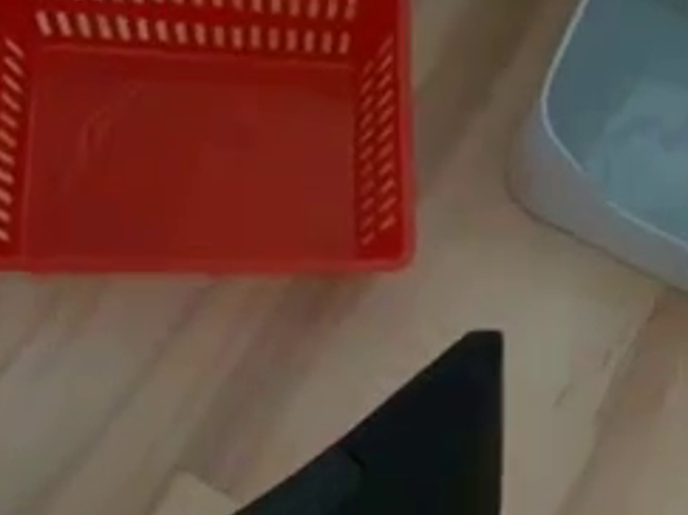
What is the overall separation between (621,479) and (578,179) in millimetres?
131

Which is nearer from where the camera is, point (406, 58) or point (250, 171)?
point (406, 58)

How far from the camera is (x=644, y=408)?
14.73 inches

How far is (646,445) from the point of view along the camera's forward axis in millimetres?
371

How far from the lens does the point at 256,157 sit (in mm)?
381

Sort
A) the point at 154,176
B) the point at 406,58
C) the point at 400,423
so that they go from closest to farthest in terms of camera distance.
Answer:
the point at 400,423 < the point at 406,58 < the point at 154,176

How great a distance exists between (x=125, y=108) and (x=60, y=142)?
0.027 metres

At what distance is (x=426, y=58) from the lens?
39.8cm

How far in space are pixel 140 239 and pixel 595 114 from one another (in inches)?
7.81

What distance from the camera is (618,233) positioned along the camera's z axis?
35.2cm

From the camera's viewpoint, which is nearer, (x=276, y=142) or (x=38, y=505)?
(x=38, y=505)

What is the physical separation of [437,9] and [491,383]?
1.108 ft

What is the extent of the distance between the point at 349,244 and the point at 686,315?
150 millimetres

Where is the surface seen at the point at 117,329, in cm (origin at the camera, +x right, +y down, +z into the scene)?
(-8.0, 2.6, 36.3)

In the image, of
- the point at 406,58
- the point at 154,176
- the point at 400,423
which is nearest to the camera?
the point at 400,423

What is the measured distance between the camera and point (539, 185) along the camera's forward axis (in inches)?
13.99

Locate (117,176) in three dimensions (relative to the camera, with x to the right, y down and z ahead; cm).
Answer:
(-8.4, -3.1, 37.5)

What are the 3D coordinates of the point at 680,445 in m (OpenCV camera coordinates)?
(0.142, 0.081, 0.373)

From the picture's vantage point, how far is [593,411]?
0.372 meters

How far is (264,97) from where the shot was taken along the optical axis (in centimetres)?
38.6

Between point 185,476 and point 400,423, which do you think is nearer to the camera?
point 400,423

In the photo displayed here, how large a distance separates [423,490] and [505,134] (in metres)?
0.341

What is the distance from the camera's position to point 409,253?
31.6 centimetres
